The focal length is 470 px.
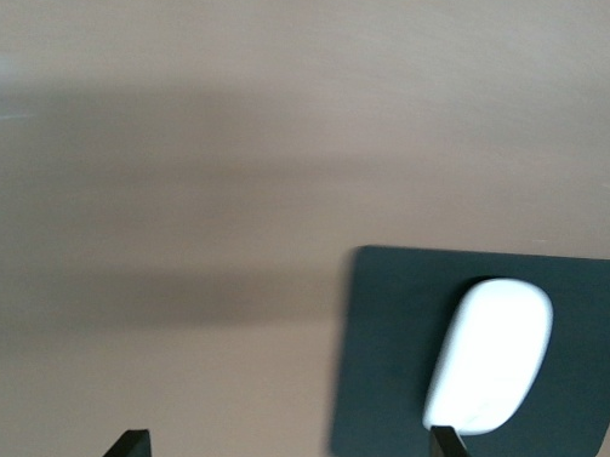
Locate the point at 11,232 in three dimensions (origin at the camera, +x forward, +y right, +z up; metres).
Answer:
(0.256, -0.157, -0.002)

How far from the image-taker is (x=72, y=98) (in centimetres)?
23.8

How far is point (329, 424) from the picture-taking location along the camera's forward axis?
0.308 metres

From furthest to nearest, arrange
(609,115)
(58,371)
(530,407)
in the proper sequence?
(530,407) → (58,371) → (609,115)

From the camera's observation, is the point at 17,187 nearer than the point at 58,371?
Yes

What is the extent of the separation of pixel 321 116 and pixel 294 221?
0.191 ft

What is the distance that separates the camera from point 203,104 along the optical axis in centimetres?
24.3

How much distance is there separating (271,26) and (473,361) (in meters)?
0.214

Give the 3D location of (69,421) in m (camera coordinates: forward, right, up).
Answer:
(0.294, -0.149, -0.122)

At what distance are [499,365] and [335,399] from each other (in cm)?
10.5

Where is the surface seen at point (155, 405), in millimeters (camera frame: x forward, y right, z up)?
(294, -95, -113)

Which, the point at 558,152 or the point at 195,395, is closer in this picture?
the point at 558,152

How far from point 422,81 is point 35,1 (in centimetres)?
18.7

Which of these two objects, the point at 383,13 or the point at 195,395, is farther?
the point at 195,395

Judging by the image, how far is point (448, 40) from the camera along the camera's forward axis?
0.788ft

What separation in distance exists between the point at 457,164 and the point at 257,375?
0.175 m

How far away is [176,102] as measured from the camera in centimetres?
24.2

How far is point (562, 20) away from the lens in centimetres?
24.0

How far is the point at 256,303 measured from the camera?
0.912 feet

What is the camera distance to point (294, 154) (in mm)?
253

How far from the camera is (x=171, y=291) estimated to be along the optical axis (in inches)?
10.71

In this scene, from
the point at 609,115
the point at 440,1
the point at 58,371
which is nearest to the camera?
the point at 440,1

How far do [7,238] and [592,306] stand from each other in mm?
350
